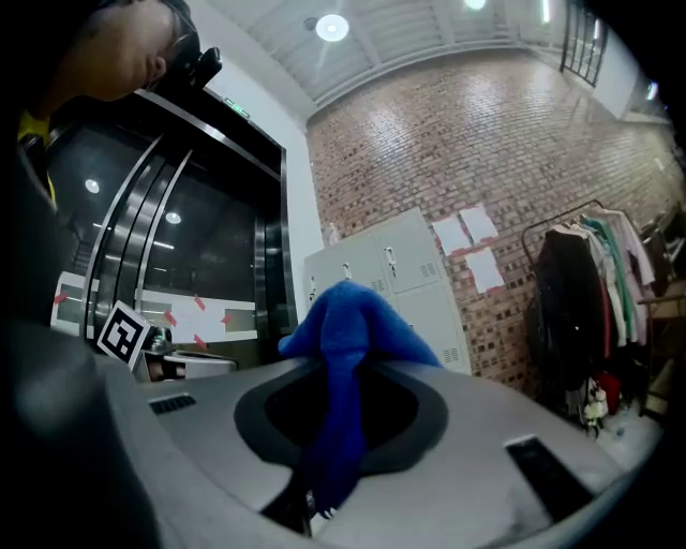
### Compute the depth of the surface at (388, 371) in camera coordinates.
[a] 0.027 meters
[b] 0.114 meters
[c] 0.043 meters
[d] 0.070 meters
d

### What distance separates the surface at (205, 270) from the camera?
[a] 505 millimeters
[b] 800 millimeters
b

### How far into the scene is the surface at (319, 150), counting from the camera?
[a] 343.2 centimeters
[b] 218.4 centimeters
b

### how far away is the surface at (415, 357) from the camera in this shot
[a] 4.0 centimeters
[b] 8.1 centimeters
b

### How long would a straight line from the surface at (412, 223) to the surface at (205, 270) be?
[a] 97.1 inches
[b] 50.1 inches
b

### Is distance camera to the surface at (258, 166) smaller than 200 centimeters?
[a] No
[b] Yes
b

